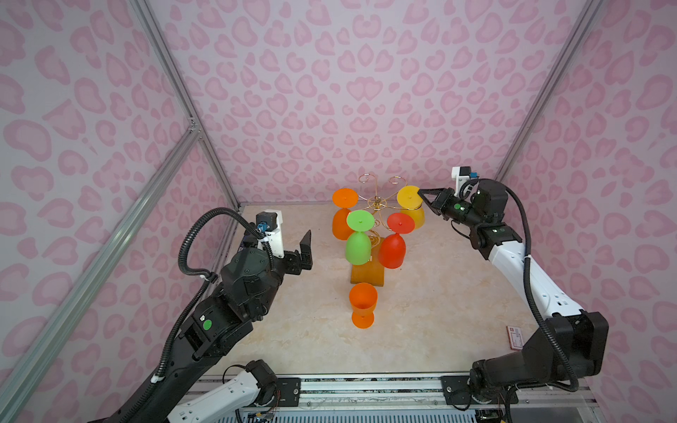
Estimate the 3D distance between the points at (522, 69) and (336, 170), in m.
0.720
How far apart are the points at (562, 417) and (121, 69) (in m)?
1.475
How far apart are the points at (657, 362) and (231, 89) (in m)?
1.355
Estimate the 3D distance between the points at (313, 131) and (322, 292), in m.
0.599
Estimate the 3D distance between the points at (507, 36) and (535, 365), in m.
0.869
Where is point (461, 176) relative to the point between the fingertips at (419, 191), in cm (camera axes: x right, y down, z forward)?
9.4, -3.2, -6.4
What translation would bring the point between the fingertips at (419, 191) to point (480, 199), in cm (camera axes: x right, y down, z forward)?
9.8, 3.7, -16.0
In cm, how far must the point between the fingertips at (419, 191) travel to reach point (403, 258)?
20.7
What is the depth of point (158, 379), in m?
0.388
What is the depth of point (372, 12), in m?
0.736
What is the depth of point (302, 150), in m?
1.056
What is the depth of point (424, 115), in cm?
95.8
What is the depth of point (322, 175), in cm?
114.9
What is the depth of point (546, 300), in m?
0.454
